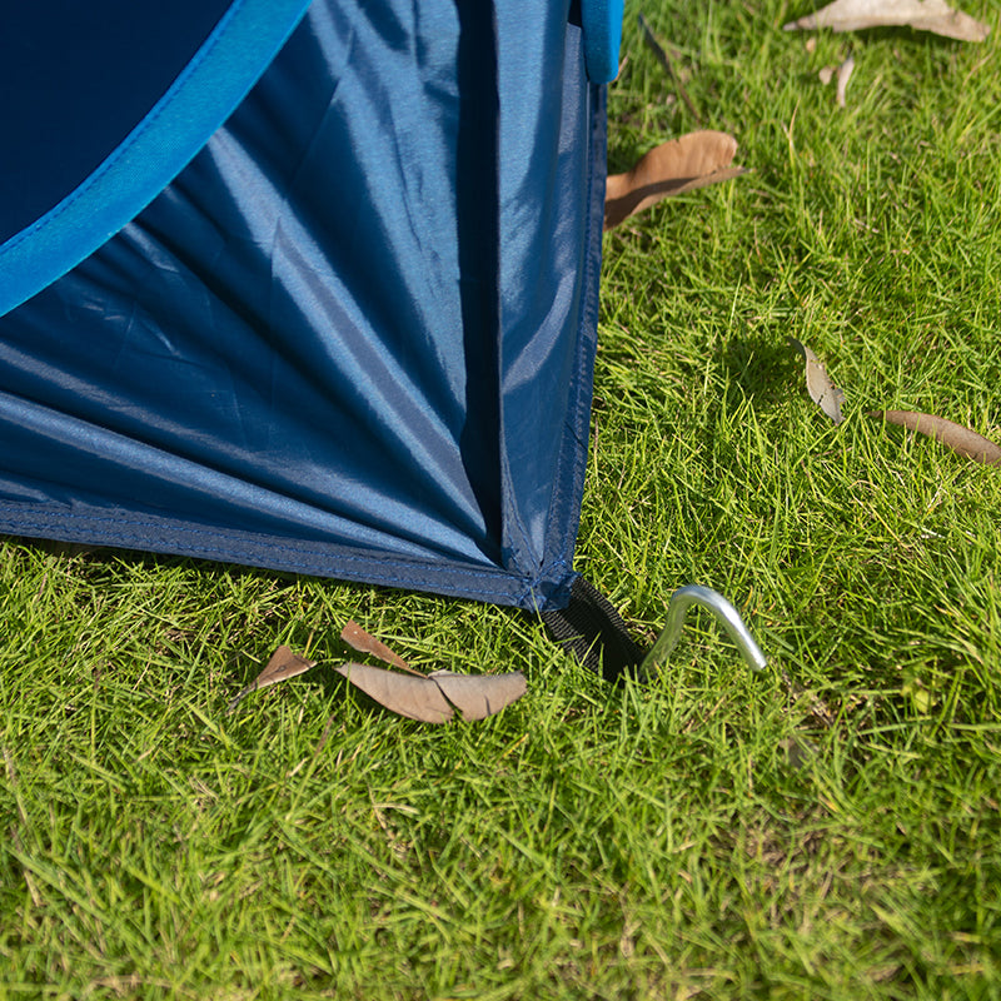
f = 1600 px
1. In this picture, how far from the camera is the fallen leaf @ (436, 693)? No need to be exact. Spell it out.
Fifty-seven centimetres
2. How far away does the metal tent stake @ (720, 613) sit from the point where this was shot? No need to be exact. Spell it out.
Fifty-three centimetres
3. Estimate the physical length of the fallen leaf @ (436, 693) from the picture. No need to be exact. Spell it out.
Seven centimetres
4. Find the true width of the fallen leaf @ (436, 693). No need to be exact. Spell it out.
Two centimetres
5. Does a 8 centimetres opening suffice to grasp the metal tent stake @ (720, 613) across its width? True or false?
True
